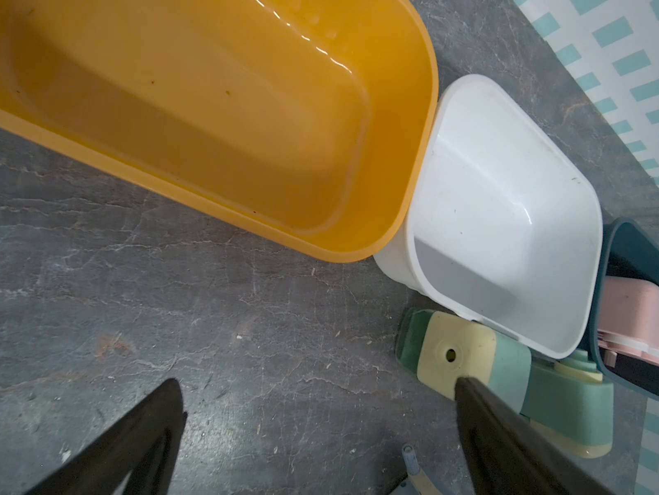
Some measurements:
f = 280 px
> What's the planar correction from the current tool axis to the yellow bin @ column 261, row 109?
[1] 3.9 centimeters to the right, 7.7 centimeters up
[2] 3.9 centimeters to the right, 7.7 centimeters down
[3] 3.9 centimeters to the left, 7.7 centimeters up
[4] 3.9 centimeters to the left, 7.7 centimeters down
3
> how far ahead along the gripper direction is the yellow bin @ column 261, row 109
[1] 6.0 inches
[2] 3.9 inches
1
